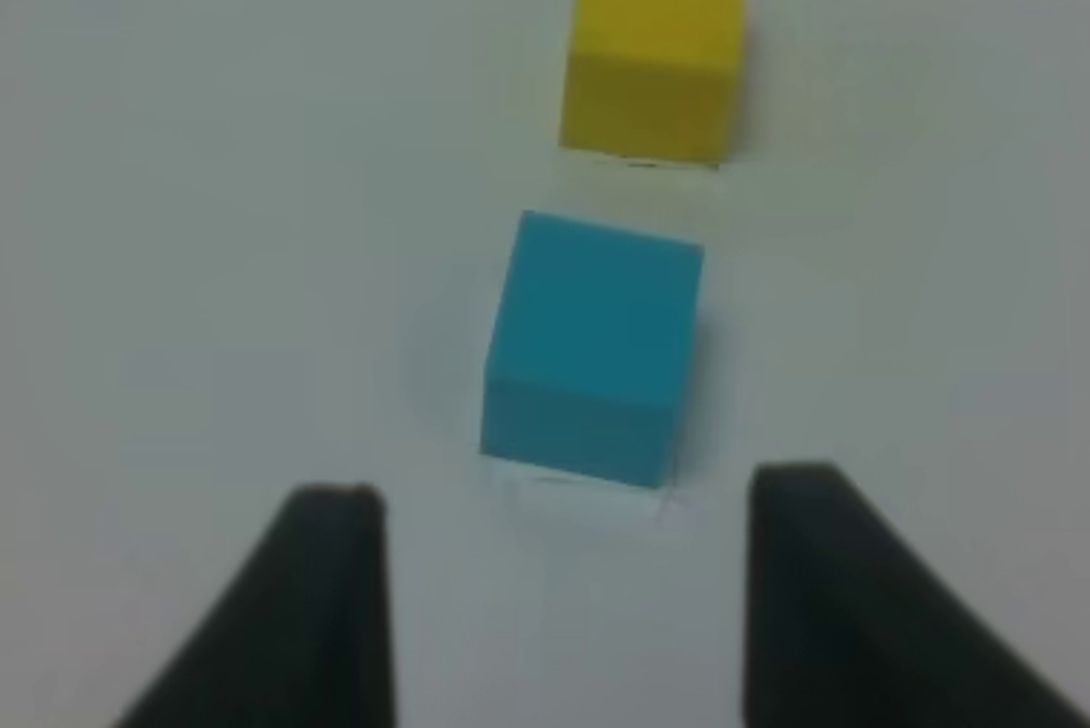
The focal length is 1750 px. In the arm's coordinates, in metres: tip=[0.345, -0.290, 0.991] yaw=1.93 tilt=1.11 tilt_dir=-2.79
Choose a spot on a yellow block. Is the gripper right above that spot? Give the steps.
Yellow block: at (657, 41)
Spot straight below the gripper: below the picture
Error right in the picture ≈ 0.047 m
Error up in the picture ≈ 0.227 m
Picture right, in the arm's axes = (cos(yaw), sin(yaw)) = (cos(1.93), sin(1.93)) = (-0.352, 0.936)
Picture up, in the arm's axes = (-sin(yaw), cos(yaw)) = (-0.936, -0.352)
Move = error right · picture right + error up · picture up = 0.047 · (-0.352, 0.936) + 0.227 · (-0.936, -0.352) = (-0.229, -0.036) m
New position = tip + move = (0.345, -0.290) + (-0.229, -0.036) = (0.116, -0.326) m
Length of the move = √((-0.229)² + (-0.036)²) = 0.232 m
Lined up (within 0.02 m)? 0.232 ≥ 0.02, so no
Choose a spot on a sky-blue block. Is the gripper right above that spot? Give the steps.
Sky-blue block: at (591, 340)
Spot straight below the gripper: below the picture
Error right in the picture ≈ 0.027 m
Error up in the picture ≈ 0.148 m
Picture right, in the arm's axes = (cos(yaw), sin(yaw)) = (cos(1.93), sin(1.93)) = (-0.352, 0.936)
Picture up, in the arm's axes = (-sin(yaw), cos(yaw)) = (-0.936, -0.352)
Move = error right · picture right + error up · picture up = 0.027 · (-0.352, 0.936) + 0.148 · (-0.936, -0.352) = (-0.148, -0.027) m
New position = tip + move = (0.345, -0.290) + (-0.148, -0.027) = (0.197, -0.317) m
Length of the move = √((-0.148)² + (-0.027)²) = 0.150 m
Lined up (within 0.02 m)? 0.150 ≥ 0.02, so no
